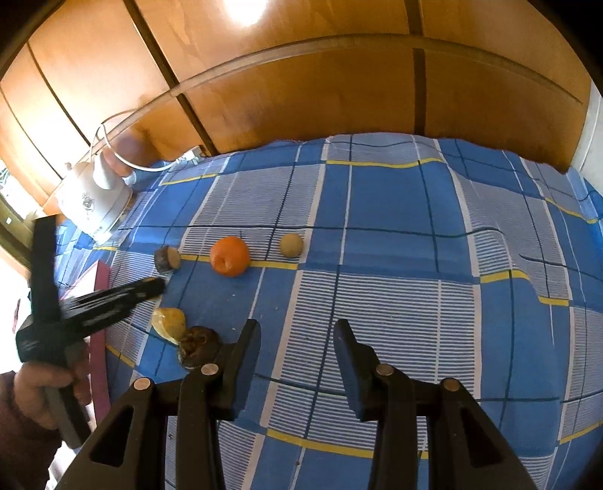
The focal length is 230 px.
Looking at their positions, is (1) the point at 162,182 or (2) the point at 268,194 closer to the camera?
(2) the point at 268,194

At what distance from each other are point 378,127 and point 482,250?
0.831ft

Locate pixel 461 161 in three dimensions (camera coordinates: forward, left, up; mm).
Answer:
(242, -231, 143)

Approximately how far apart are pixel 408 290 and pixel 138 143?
59.8 centimetres

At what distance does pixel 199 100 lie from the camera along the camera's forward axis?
0.31 meters

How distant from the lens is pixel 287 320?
0.20m

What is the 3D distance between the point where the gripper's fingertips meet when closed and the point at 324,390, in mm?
76

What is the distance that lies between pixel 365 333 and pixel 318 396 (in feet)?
0.21

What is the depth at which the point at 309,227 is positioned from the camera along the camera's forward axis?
0.812 ft

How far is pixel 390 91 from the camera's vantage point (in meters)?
0.25

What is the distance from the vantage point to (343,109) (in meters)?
0.29

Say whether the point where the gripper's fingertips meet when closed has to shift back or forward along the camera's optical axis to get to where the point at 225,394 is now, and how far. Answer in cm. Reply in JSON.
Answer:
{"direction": "back", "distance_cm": 6.3}

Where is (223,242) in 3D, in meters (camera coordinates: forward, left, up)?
(0.222, 0.073, 0.021)

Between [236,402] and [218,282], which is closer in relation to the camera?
[236,402]

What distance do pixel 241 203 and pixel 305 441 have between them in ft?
0.92

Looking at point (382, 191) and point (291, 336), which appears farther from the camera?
point (382, 191)

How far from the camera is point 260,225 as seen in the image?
0.880ft

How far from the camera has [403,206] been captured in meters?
0.23

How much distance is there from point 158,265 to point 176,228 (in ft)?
0.28

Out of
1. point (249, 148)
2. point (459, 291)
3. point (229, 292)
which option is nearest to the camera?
point (459, 291)

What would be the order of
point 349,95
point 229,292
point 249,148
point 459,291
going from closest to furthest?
point 459,291, point 229,292, point 349,95, point 249,148

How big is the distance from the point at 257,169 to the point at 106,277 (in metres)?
0.31

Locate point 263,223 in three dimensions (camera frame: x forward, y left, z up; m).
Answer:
(0.269, 0.039, 0.047)

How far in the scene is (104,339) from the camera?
0.24 meters

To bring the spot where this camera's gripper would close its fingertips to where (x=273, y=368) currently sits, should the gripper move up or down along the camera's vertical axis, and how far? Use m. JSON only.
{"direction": "down", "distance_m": 0.053}

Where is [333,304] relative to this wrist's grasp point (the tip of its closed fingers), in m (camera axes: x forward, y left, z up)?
(0.071, -0.031, 0.000)

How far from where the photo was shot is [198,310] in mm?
232
